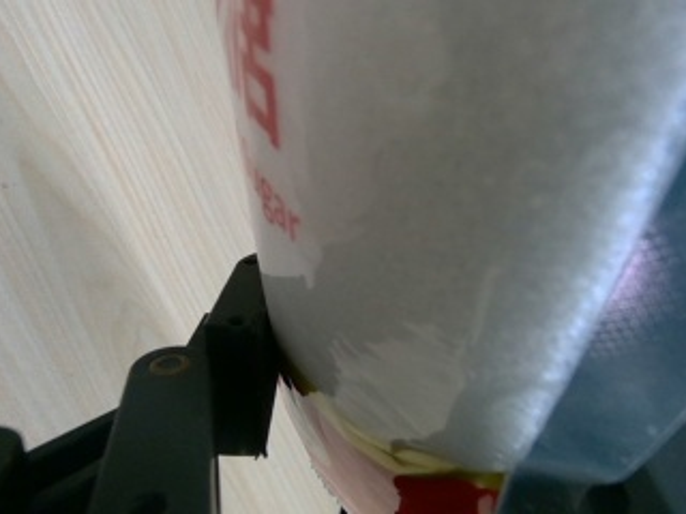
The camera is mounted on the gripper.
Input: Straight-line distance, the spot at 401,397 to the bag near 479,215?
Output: Best guess: 3.0 centimeters.
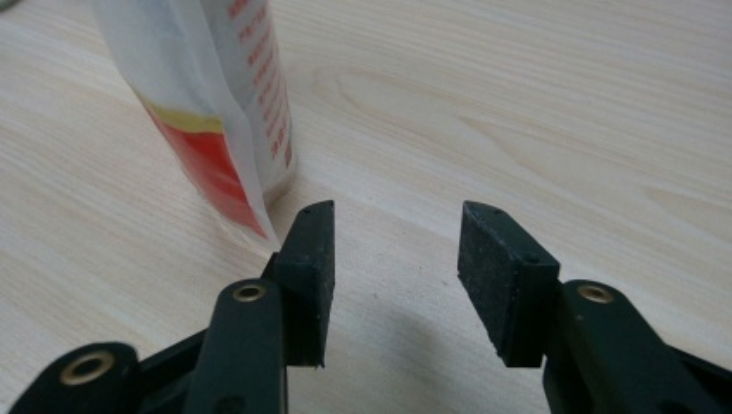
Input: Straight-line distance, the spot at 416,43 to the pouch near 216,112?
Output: Best guess: 17.1 centimeters.
